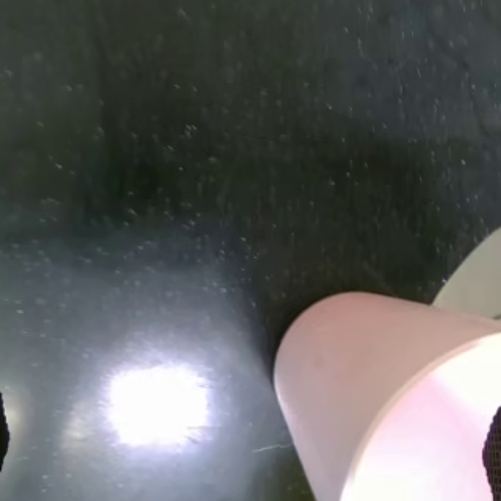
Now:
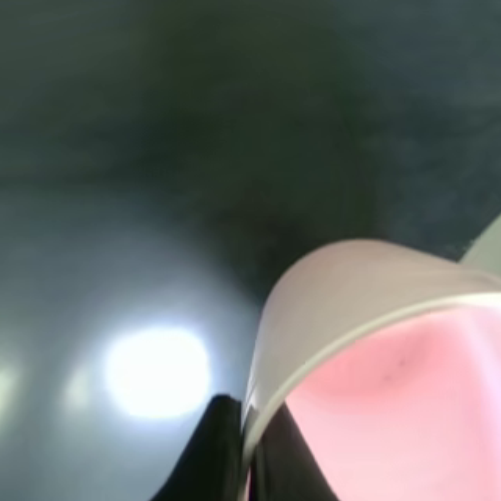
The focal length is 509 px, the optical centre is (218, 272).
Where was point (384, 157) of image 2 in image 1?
[348, 197]
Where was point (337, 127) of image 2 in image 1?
[297, 169]
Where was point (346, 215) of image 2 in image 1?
[313, 258]
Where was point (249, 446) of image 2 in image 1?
on the gripper
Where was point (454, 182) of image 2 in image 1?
[424, 219]
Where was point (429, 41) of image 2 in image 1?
[388, 78]
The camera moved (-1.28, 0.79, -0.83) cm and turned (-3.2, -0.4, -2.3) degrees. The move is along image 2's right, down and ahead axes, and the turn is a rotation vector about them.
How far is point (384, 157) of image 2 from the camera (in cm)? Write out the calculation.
In image 1: (348, 197)
Lens distortion: small
Corrected for the turn = (348, 197) rotated by (3.2, 0.4, 2.3) degrees = (357, 173)
Shift in x = 357 − 384 = -27 px
Pixels from centre = 357 − 218 = 139 px
Depth = (focal length × move right − pixels from centre × move ahead) ÷ shift = (509 × (-1.28) − 139 × (-0.83)) ÷ (-27) = (-651.52 − (-115.37)) ÷ (-27) = -536.15 ÷ (-27) = 19.9 cm
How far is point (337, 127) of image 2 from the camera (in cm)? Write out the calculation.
In image 1: (297, 169)
Lens distortion: small
Corrected for the turn = (297, 169) rotated by (3.2, 0.4, 2.3) degrees = (306, 142)
Shift in x = 306 − 337 = -31 px
Pixels from centre = 306 − 218 = 88 px
Depth = (focal length × move right − pixels from centre × move ahead) ÷ shift = (509 × (-1.28) − 88 × (-0.83)) ÷ (-31) = (-651.52 − (-73.04)) ÷ (-31) = -578.48 ÷ (-31) = 18.7 cm
